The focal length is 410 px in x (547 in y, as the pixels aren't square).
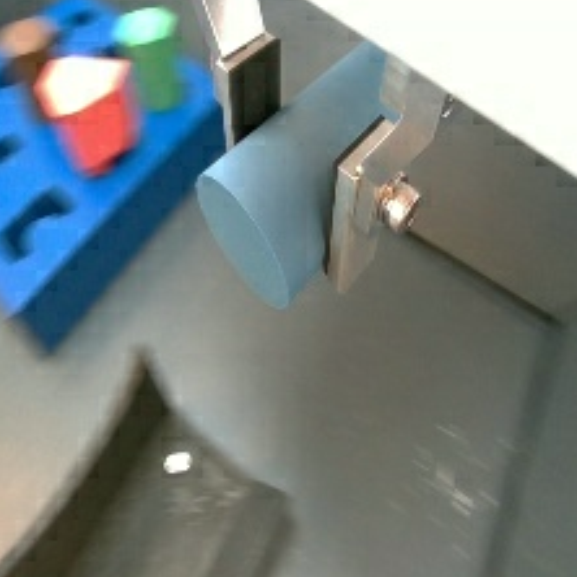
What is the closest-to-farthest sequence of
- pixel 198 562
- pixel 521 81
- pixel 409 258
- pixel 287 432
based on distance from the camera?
1. pixel 521 81
2. pixel 198 562
3. pixel 287 432
4. pixel 409 258

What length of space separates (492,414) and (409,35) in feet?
0.908

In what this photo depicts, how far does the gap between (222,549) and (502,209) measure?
0.909ft

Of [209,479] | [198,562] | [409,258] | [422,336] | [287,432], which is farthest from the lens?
[409,258]

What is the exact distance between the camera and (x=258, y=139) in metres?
0.127

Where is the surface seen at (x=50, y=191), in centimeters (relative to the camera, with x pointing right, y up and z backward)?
(-19.3, 5.9, -32.2)

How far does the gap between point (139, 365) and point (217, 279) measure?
119 millimetres

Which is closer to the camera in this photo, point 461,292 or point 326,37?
point 461,292

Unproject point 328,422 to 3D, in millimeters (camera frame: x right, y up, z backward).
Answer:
(29, -72, -291)

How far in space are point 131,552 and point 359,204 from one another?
9.07 inches

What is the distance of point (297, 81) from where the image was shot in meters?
0.383

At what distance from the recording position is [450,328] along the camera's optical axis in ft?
1.059

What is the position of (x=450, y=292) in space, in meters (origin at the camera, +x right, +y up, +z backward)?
(0.134, -0.002, -0.337)

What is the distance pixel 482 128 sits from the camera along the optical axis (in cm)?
31.9

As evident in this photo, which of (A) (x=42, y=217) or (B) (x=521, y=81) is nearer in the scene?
(B) (x=521, y=81)

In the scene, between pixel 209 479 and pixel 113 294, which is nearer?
pixel 209 479

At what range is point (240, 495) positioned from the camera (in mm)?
263

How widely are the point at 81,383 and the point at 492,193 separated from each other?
33.7 centimetres

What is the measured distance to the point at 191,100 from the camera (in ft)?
1.190

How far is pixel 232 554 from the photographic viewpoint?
235 mm

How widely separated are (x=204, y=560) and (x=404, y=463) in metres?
0.140

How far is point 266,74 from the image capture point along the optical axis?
135 mm

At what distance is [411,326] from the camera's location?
1.062 feet
